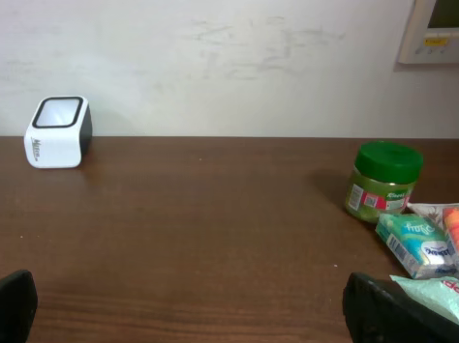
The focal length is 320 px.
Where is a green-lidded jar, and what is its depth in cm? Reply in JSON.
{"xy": [387, 163], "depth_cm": 34.5}
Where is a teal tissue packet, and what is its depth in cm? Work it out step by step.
Location: (413, 237)
Opposite edges: (399, 259), (438, 228)
Apparent span = √((438 − 399)² + (259 − 228)²) = 50 px
True span ≈ 5.1 cm
Depth = focal length × true span ÷ apparent span = 320 × 5.1 ÷ 50 = 32.6 cm
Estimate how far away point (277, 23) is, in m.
0.522
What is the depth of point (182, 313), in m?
0.281
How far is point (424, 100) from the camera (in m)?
0.570
